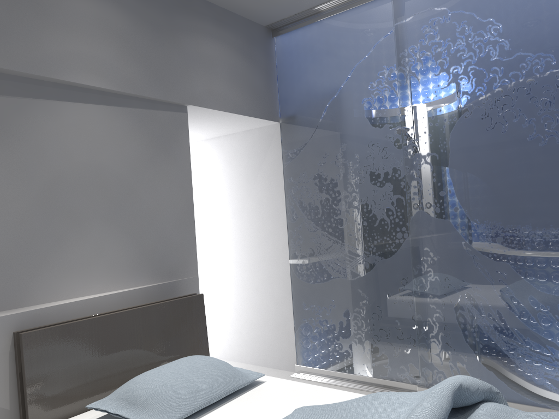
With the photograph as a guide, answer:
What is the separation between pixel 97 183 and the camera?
102 inches

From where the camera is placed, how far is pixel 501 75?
2796mm

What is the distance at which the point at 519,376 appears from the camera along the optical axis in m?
2.78

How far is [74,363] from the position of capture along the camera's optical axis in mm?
2201

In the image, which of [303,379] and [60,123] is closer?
[60,123]

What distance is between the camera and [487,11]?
112 inches

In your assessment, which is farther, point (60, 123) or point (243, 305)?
point (243, 305)

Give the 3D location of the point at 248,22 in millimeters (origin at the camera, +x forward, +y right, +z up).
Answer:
(3648, -232, 1409)

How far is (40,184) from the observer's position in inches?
93.0

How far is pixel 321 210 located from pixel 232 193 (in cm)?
95

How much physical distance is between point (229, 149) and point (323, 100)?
105 centimetres

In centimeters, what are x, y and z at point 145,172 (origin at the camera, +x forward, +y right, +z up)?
(284, -79, 22)

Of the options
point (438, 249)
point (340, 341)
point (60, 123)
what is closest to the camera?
point (60, 123)

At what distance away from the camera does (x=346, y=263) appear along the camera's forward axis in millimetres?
3507

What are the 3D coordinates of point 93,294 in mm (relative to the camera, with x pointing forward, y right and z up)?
(2538, -977, -448)

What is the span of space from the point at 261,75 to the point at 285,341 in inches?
83.3

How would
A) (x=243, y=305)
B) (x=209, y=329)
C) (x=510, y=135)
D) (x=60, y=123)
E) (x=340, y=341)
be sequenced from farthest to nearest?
1. (x=209, y=329)
2. (x=243, y=305)
3. (x=340, y=341)
4. (x=510, y=135)
5. (x=60, y=123)

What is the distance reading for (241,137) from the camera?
415 centimetres

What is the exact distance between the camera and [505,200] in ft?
9.19

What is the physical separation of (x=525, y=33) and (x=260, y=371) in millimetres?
3037

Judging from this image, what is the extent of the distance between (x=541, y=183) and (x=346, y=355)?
176 cm

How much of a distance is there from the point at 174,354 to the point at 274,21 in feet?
8.37

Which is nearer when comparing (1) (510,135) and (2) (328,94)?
(1) (510,135)
